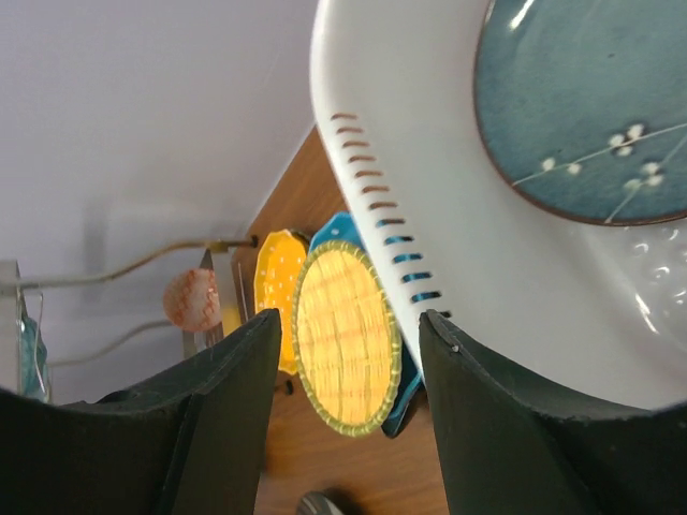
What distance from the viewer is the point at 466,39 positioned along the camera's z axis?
0.296 m

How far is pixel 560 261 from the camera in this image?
0.272 meters

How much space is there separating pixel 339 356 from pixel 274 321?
0.289 m

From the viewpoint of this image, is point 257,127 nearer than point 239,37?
No

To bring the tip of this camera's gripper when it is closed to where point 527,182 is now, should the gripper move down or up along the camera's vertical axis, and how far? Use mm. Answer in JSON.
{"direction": "up", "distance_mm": 71}

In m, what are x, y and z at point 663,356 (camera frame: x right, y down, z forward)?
(0.184, 0.055, 0.246)

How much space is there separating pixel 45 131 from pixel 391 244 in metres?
0.462

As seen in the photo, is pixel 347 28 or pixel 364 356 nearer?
pixel 347 28

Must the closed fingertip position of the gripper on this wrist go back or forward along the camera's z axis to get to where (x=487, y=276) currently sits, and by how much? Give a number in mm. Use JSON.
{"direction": "forward", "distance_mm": 91}

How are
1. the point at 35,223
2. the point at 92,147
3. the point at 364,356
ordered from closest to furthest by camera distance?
the point at 364,356 → the point at 92,147 → the point at 35,223

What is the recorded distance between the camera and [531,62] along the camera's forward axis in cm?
27.7

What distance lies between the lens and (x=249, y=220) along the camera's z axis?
0.756m

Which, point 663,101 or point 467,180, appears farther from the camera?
point 467,180

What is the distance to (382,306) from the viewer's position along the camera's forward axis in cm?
34.2

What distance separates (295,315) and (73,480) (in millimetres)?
417

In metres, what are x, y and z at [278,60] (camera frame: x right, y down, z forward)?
(-0.081, -0.224, 0.460)

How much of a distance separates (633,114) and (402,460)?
1.227 ft

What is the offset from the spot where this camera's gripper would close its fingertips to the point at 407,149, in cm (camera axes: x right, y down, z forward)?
(3.7, -9.2, 12.2)

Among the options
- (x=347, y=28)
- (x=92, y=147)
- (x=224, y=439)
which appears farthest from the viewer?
(x=92, y=147)

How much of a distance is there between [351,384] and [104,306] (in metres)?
0.754

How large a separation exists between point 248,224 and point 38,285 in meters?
0.328

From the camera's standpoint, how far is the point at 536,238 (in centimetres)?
27.7

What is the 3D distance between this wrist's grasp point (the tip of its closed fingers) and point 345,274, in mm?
242

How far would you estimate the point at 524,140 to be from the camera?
11.08 inches

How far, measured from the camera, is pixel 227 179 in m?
0.635

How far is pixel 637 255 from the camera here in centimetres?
25.4

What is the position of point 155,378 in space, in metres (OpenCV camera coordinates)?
(-0.040, 0.023, 0.086)
